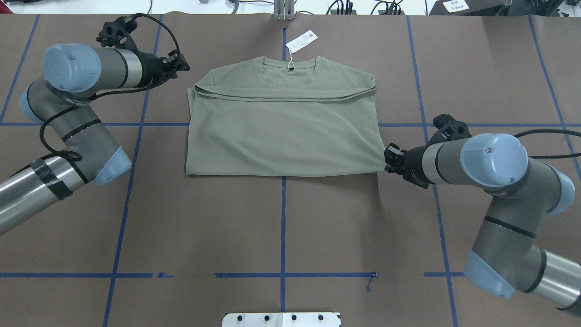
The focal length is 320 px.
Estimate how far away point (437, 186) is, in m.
0.836
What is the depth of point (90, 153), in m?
0.589
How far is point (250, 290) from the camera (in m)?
0.745
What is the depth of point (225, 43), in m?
0.992
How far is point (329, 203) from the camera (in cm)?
82.1
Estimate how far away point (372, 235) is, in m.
0.793
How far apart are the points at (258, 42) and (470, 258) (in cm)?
82.3
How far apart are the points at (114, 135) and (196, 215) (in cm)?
34.1
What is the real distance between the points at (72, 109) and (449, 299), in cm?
88.5
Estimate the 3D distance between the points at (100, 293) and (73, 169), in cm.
33.9
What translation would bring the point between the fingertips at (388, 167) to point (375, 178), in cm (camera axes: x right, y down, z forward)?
-1.5, 3.0, 7.2
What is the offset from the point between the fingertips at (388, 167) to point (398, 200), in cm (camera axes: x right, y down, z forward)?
4.0, 8.7, 4.7
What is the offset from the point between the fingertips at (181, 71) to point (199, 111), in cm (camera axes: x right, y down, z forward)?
2.5, 9.2, 6.6
